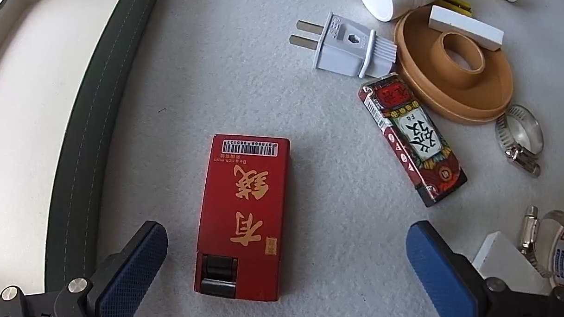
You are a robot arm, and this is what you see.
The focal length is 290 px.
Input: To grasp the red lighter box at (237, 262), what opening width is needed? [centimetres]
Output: 3.3 centimetres
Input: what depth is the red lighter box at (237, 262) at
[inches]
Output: 4.0 inches
